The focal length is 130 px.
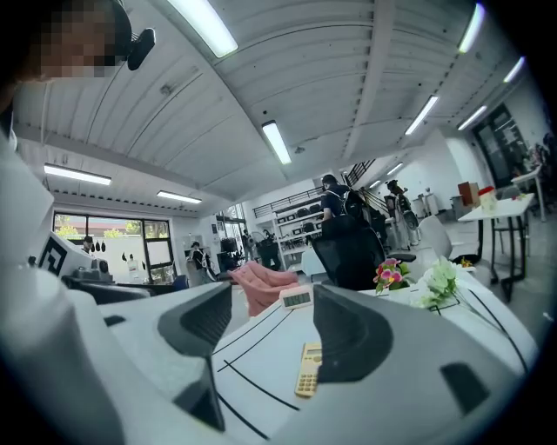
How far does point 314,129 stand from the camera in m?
2.183

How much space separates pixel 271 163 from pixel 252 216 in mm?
1758

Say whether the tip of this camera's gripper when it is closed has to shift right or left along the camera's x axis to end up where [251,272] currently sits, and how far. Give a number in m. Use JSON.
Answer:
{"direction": "left", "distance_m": 0.269}

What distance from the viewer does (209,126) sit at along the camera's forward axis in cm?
156.2

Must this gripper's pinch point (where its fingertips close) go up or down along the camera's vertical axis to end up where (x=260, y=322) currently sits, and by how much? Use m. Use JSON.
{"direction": "down", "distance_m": 0.338}

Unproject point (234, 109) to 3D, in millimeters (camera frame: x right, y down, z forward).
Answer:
(-474, -1440, 1331)

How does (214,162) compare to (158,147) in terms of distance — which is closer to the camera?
(158,147)

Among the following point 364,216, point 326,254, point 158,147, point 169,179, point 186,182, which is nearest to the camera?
point 326,254

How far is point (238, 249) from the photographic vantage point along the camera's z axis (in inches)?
155.92

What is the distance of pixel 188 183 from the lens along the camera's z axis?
267.1 cm

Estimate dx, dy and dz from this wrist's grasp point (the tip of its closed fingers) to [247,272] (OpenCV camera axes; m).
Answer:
(-0.306, 0.596, 1.508)

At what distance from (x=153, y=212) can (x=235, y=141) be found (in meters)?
3.331

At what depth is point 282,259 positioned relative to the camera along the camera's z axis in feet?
10.117

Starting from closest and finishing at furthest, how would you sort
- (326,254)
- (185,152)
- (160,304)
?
(160,304), (326,254), (185,152)

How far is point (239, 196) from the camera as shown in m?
4.131

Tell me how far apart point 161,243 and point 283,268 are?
3809 millimetres

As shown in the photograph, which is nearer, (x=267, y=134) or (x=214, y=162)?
(x=267, y=134)

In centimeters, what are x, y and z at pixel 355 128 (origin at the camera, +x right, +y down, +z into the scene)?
(176.9, -199.5, 215.3)

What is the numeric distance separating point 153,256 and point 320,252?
449.7cm

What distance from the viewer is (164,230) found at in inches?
141.98

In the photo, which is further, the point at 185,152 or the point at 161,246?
the point at 161,246

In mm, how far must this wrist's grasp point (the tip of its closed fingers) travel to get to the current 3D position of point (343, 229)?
1115

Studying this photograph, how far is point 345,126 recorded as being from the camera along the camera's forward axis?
2174 millimetres

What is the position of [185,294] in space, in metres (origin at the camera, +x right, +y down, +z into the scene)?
(-0.051, 0.043, 0.064)

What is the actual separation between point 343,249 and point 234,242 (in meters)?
3.473

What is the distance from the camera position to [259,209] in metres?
4.012

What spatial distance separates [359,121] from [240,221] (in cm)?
396.7
